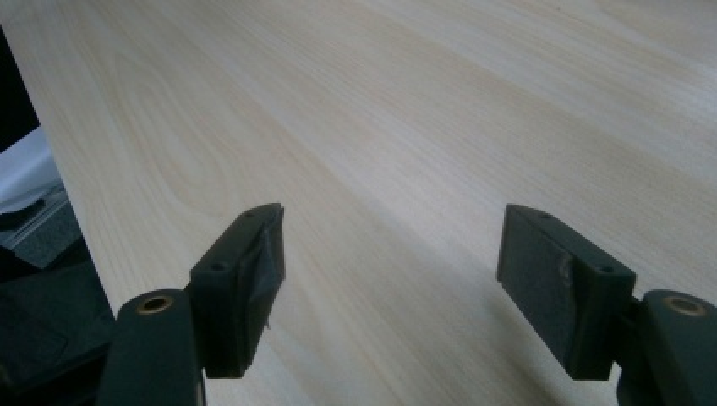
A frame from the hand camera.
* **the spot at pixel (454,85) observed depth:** 6 in
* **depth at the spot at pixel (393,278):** 5 in
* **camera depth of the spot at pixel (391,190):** 6 in
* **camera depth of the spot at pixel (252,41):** 9 in
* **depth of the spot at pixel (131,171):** 8 in
